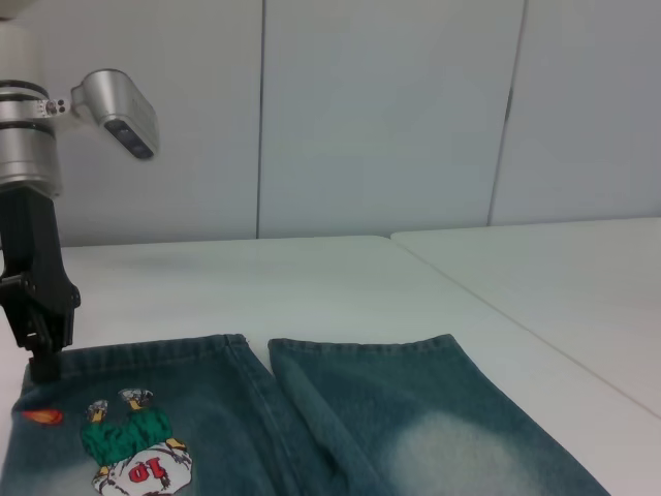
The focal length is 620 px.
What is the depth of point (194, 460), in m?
0.413
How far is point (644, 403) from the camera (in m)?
0.534
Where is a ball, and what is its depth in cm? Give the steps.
Pixel: (39, 416)
Edge pixels: (24, 416), (63, 416)
Apparent size = 63 - 24 = 39 px
Real size ≈ 2.6 cm
Distance from the camera = focal length · real size / apparent size = 620 · 2.6 / 39 = 41.3 cm
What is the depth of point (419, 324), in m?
0.645
